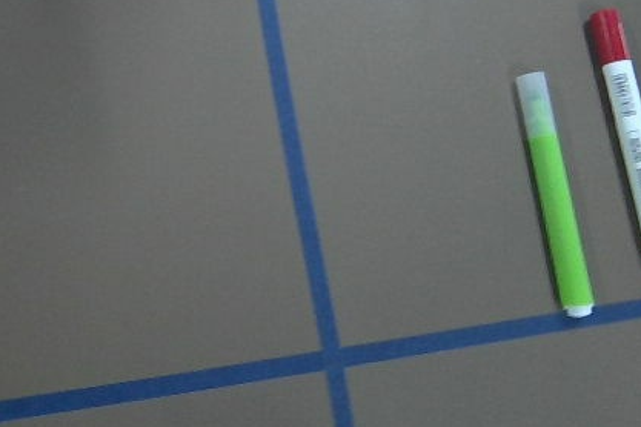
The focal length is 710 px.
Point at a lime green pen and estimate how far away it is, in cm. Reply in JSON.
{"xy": [532, 86], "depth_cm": 39.8}
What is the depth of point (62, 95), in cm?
38.0
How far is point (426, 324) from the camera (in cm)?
37.7
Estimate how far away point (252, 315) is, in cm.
37.0
